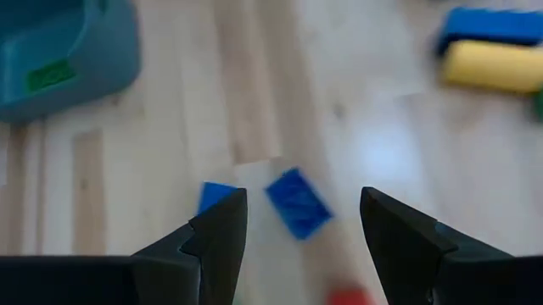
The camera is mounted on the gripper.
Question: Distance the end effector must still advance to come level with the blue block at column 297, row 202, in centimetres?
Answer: Roughly 8.8 centimetres

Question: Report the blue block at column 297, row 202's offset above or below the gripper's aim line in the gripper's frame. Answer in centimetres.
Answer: Down: 5.2 centimetres

